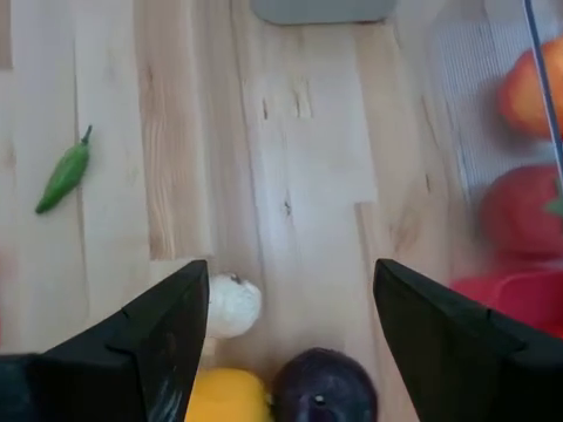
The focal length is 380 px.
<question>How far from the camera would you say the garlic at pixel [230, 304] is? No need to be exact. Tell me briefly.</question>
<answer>Approximately 23cm.</answer>
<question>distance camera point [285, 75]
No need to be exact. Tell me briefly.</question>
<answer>Close to 30cm.</answer>
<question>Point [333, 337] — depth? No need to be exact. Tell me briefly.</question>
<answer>Looks like 28cm.</answer>
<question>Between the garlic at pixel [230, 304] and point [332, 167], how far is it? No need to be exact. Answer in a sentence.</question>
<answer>It's about 13cm.</answer>
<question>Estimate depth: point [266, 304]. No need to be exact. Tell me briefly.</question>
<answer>Approximately 27cm.</answer>
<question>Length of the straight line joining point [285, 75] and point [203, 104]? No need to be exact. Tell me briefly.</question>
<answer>Somewhere around 7cm.</answer>
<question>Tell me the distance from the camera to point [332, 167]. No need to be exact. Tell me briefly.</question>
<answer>Somewhere near 30cm.</answer>
